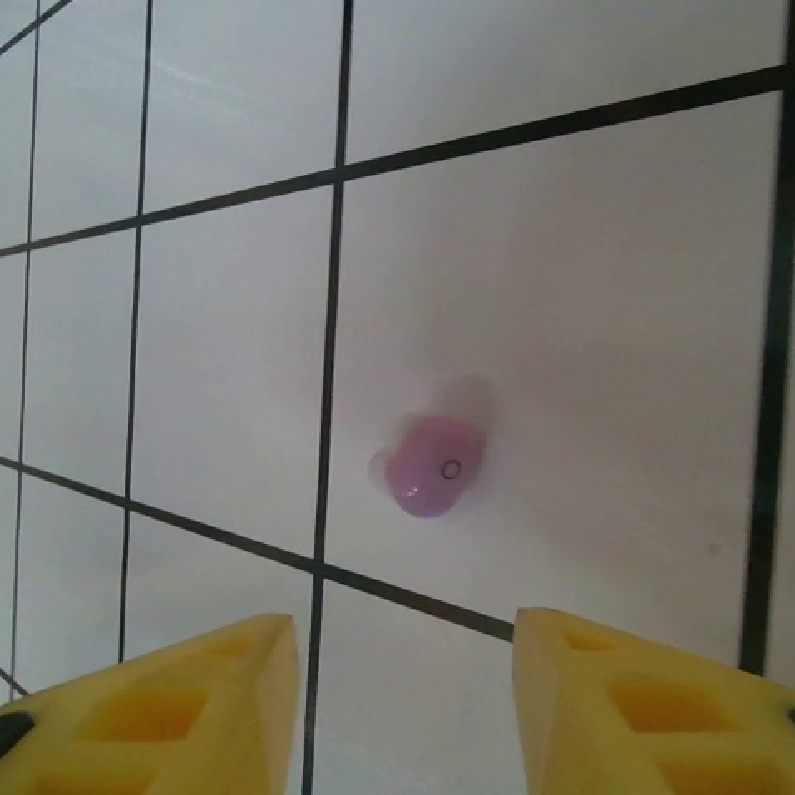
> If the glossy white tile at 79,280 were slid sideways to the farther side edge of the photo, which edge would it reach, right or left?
right
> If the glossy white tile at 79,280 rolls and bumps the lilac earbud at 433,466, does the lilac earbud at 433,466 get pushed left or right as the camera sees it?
right
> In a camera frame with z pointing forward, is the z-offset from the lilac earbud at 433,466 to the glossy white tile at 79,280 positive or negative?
positive
